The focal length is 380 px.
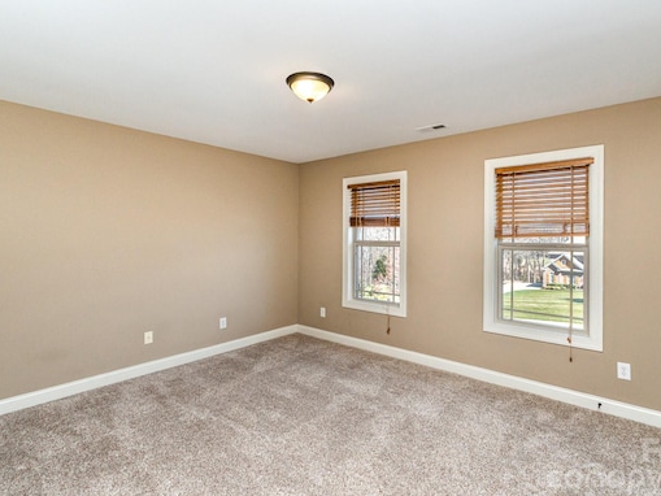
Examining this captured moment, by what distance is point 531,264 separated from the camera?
11.1ft

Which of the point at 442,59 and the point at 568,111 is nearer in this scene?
the point at 442,59

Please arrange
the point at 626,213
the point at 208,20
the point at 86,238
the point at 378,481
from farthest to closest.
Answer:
the point at 86,238 > the point at 626,213 > the point at 378,481 > the point at 208,20

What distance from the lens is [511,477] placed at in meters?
2.19

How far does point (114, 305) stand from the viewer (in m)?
3.85

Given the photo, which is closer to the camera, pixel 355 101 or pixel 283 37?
pixel 283 37

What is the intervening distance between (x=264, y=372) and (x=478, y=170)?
9.81 ft

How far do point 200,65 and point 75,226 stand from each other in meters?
2.09

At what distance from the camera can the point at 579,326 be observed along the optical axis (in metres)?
3.09

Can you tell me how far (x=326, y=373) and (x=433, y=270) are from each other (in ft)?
5.09

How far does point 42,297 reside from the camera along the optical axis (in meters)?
3.42

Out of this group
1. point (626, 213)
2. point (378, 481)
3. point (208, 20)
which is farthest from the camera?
point (626, 213)

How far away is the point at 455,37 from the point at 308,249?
3.76 m

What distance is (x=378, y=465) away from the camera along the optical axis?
2.37 metres

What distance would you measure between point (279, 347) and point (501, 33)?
13.3 feet

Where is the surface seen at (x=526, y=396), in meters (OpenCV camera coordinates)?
(1.74, 1.31, 3.25)

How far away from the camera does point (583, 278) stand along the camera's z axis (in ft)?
10.0

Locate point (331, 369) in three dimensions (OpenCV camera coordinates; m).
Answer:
(0.03, 1.28, 4.04)

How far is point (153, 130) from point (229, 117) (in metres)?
1.02

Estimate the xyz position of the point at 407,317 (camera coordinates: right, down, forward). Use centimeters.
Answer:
(89, 79, 427)

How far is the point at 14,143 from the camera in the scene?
10.6 feet

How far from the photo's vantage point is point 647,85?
2.42m

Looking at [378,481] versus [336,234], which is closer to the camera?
[378,481]
